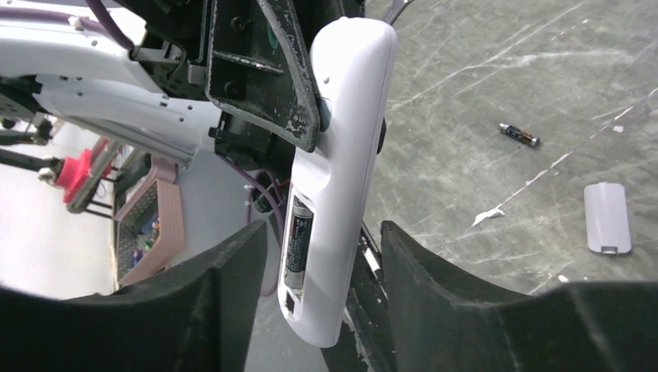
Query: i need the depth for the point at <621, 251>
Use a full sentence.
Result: From the viewpoint of this photo, the point at <621, 251> is 261 mm away.
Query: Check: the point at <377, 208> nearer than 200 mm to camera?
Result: no
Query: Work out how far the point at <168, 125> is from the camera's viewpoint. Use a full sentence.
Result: The z-distance from the camera to the point at <168, 125> is 412 mm.
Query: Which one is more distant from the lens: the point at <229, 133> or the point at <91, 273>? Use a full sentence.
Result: Looking at the point at <229, 133> and the point at <91, 273>, the one further back is the point at <91, 273>.
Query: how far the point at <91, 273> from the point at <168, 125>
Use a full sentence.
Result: The actual distance between the point at <91, 273> and the point at <168, 125> is close to 2688 mm.
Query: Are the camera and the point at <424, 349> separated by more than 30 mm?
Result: yes
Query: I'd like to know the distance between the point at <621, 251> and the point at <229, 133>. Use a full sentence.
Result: Measured point to point, the point at <621, 251> and the point at <229, 133> are 406 mm apart.
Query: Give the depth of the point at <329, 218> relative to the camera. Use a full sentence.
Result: The depth of the point at <329, 218> is 131 mm.
